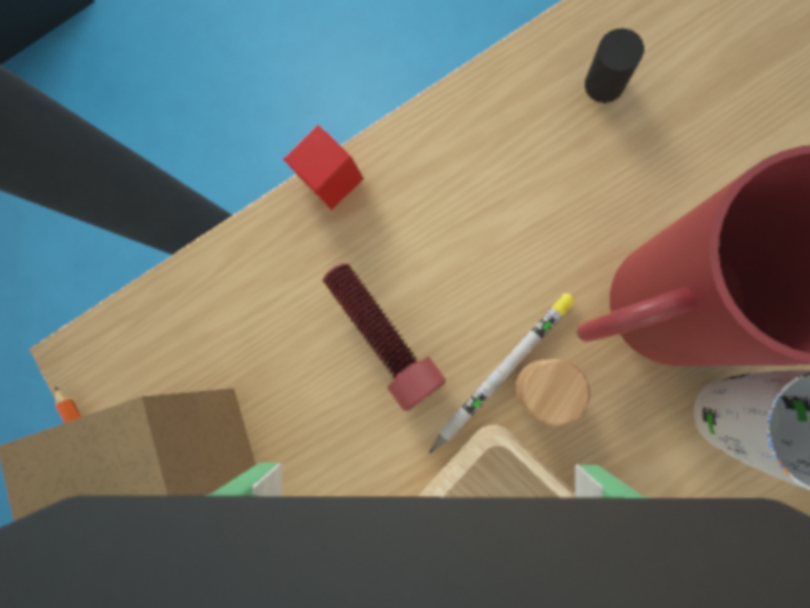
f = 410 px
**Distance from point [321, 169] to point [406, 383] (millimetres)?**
133mm

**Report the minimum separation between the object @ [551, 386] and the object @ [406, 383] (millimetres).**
42mm

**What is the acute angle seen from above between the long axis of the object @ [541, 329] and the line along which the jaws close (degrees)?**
48°

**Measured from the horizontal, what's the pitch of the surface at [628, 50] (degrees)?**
0°

